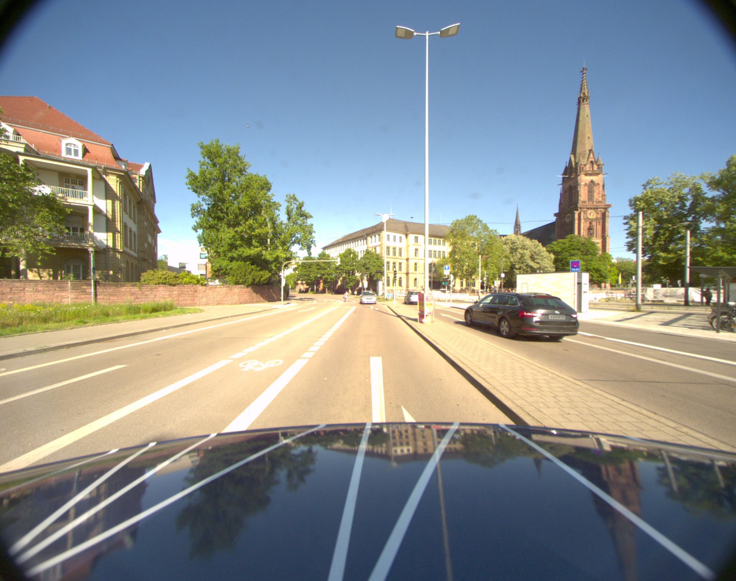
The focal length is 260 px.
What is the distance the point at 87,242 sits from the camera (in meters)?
28.5

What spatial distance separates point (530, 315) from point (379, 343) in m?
4.43

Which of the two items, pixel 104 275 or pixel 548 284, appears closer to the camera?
pixel 548 284

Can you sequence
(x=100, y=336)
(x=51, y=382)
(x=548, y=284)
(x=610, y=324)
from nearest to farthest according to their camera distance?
(x=51, y=382) < (x=100, y=336) < (x=610, y=324) < (x=548, y=284)

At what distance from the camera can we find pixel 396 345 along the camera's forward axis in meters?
7.82

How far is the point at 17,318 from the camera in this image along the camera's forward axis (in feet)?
34.5

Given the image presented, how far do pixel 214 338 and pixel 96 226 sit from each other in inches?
1281

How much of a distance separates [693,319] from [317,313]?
22.8m

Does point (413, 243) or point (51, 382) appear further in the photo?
point (413, 243)

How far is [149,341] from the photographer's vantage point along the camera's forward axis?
381 inches

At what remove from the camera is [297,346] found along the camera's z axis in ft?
26.1

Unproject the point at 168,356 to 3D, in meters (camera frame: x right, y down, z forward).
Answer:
(-5.59, 1.76, 7.19)

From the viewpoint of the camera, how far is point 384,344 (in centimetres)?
799

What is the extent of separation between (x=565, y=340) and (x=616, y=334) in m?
5.07

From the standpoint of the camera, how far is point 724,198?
116ft

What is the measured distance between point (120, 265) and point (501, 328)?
131 ft

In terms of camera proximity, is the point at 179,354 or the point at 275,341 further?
the point at 275,341

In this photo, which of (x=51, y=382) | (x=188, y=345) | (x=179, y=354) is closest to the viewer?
(x=51, y=382)

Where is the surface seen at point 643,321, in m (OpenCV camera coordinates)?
(15.36, 1.57, 14.46)

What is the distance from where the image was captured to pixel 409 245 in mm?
79812

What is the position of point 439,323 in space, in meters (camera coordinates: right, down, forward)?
(3.44, 1.46, 12.65)

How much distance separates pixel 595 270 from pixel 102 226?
105 metres

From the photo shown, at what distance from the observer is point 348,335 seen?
9934 mm
